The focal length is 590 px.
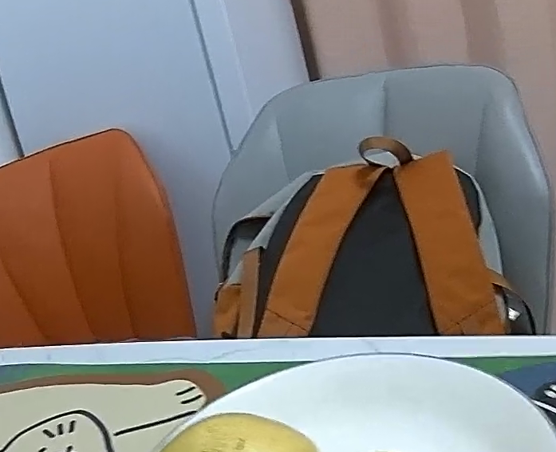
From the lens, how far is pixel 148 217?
1.02m

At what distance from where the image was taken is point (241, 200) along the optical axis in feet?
2.76

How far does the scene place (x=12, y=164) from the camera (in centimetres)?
112.4

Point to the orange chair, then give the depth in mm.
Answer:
[62, 243], 1091 mm

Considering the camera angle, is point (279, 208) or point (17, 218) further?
point (17, 218)

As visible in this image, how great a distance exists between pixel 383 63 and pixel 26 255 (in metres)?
0.91

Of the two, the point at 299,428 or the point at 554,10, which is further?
the point at 554,10

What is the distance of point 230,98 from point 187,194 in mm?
204

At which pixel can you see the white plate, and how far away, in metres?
(445,387), 0.296 metres

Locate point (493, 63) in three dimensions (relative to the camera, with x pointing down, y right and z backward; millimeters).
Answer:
(-396, 491, -1295)

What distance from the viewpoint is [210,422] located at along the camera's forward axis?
26.0cm

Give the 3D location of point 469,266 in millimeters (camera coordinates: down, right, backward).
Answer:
(39, 201, -604)

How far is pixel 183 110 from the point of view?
1.08 m

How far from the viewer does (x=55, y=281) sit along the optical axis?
42.77 inches

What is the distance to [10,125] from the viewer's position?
1226mm

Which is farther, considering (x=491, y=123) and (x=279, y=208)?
(x=279, y=208)

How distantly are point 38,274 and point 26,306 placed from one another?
0.07 metres

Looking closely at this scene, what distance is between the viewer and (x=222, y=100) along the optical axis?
1055mm

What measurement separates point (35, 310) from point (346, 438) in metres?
0.93
